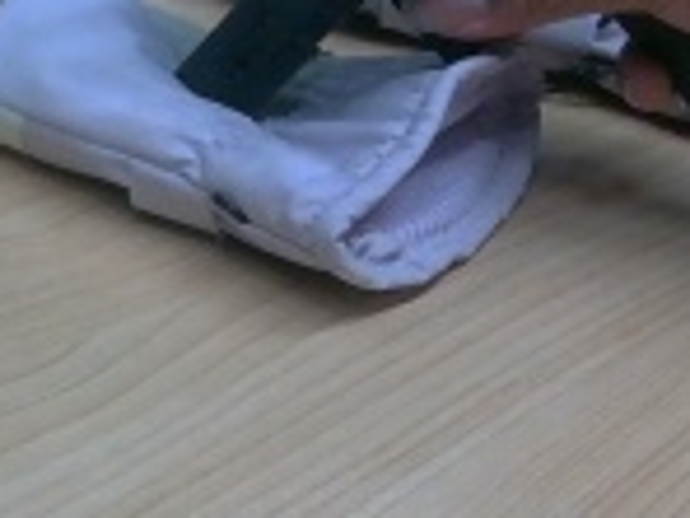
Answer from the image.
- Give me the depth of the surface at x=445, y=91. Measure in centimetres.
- Roughly 25.1 cm from the viewpoint.
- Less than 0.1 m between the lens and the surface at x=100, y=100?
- nope
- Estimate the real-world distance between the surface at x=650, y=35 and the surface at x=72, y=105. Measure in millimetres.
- They're about 149 mm apart.
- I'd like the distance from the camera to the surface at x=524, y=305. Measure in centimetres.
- It's 24.7 cm away.
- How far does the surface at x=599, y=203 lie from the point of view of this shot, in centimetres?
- I'd estimate 29.9 cm.
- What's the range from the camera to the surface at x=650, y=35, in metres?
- Depth: 0.256 m.
